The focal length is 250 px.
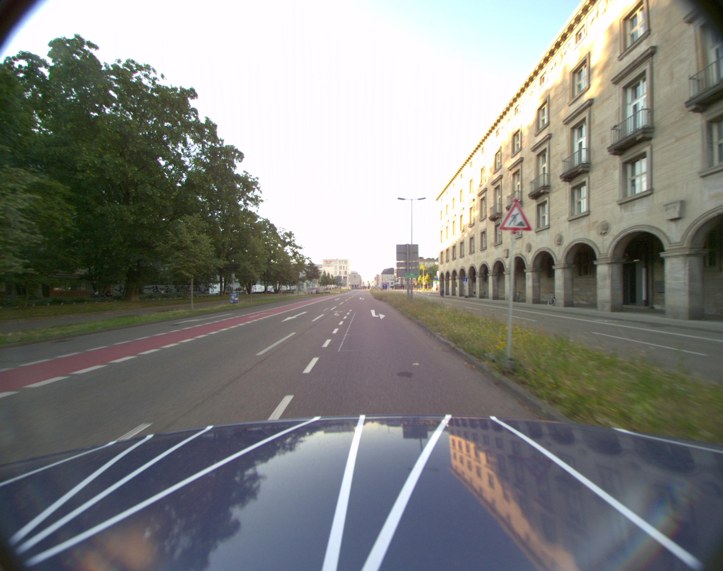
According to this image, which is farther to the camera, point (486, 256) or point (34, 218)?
point (486, 256)

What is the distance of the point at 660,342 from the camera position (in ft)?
26.7

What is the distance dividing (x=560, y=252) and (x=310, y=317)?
63.2 feet

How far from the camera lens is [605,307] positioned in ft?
51.5

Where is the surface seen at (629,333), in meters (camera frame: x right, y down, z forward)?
(10.37, 1.74, 9.88)

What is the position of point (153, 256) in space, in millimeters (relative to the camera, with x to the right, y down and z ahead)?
(-15634, -2398, 18966)

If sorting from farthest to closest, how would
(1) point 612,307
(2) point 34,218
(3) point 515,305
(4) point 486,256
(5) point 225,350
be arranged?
(4) point 486,256 → (3) point 515,305 → (1) point 612,307 → (2) point 34,218 → (5) point 225,350

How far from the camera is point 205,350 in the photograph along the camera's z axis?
23.9 feet

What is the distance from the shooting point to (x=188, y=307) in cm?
2221

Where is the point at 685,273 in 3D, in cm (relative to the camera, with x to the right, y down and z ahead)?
(1489, -70, 1173)

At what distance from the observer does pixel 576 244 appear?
1789 centimetres

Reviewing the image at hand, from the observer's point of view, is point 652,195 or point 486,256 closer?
point 652,195

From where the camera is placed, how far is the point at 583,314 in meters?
15.7

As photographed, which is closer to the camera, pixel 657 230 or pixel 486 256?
pixel 657 230

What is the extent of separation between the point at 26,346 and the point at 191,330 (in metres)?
4.39

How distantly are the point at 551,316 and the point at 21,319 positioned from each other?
93.5 ft

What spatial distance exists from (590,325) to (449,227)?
121 ft

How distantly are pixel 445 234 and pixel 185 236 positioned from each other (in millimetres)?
41966

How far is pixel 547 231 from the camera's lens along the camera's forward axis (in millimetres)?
20778

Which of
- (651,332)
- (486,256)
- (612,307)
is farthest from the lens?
(486,256)

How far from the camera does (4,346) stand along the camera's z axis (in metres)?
7.88

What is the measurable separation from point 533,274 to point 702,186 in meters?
11.9

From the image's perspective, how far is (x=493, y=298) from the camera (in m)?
29.9
